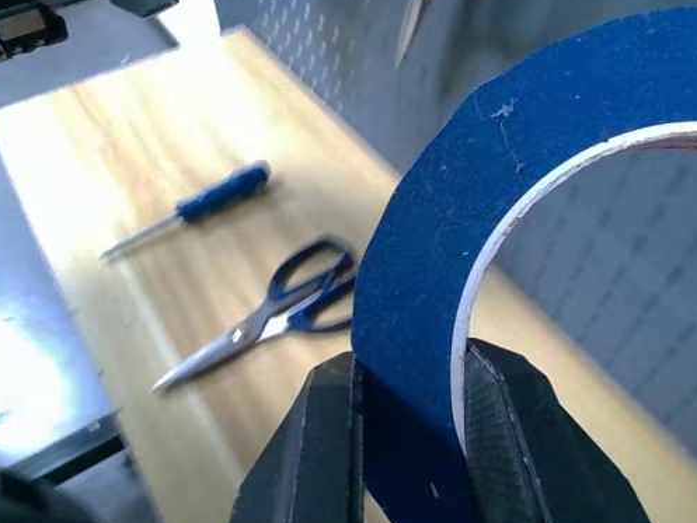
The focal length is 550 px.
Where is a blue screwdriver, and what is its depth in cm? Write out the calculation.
Location: (247, 180)
Opposite edges: (101, 254), (268, 170)
Span in the image = √((268 − 101)² + (254 − 170)²) = 187 px
Real span ≈ 15.6 cm
Distance = focal length × real span ÷ span in the image = 550 × 15.6 ÷ 187 = 45.9 cm
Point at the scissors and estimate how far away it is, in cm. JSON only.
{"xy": [291, 309], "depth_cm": 41.3}
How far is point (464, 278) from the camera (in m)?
0.094
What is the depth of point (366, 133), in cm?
50.8
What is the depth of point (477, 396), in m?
0.089
